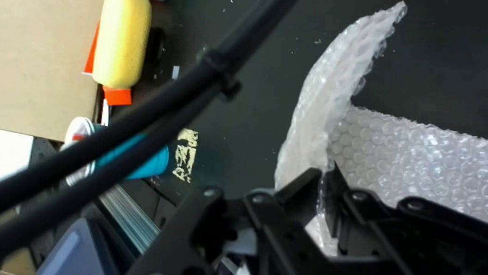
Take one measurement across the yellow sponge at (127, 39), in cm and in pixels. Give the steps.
Physical size ≈ 7.7 cm
Opposite edges: (98, 34), (146, 43)
Size in the image = √((146 - 98)² + (43 - 34)²) = 49 px
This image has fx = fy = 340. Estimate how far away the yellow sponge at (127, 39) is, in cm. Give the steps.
Depth = focal length × physical size / size in the image = 340 × 7.7 / 49 = 53.4 cm
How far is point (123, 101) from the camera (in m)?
0.628
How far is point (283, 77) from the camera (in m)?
0.378
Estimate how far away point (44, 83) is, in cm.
63.1
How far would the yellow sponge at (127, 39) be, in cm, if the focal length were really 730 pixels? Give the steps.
Depth = focal length × physical size / size in the image = 730 × 7.7 / 49 = 114.7 cm
